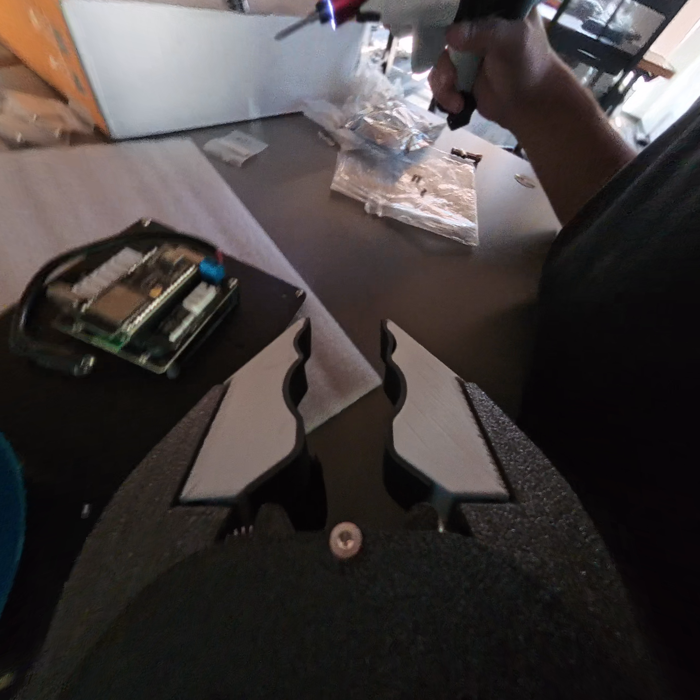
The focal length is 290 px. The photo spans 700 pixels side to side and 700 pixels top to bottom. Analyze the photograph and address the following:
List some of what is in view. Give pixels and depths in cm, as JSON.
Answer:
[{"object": "circuit board", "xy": [140, 307], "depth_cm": 14.2}, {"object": "dark table", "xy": [378, 272], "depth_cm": 25.9}, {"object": "black base plate", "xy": [265, 288], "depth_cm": 20.5}, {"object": "white foam sheet", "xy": [113, 189], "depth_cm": 23.4}]

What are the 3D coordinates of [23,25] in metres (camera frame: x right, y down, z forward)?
(-0.283, -0.282, 0.255)

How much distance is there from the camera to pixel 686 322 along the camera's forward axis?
0.471 feet

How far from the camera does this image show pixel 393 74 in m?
2.78

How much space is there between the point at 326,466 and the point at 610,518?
0.16 metres

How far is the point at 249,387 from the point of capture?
92mm

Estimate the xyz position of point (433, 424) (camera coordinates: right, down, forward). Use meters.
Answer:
(0.023, 0.020, 0.079)

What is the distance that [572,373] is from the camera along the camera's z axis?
200mm

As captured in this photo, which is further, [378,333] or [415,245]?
[415,245]

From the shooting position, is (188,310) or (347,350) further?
(347,350)

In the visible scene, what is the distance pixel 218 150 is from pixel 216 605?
365 millimetres

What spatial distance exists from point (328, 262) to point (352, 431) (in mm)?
144

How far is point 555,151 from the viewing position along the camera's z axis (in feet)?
1.01

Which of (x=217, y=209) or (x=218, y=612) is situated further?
(x=217, y=209)

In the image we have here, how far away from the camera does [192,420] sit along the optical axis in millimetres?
80

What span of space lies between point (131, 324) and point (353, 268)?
0.551 ft

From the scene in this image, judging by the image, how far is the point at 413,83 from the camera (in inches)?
110.36

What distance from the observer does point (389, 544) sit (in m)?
0.05
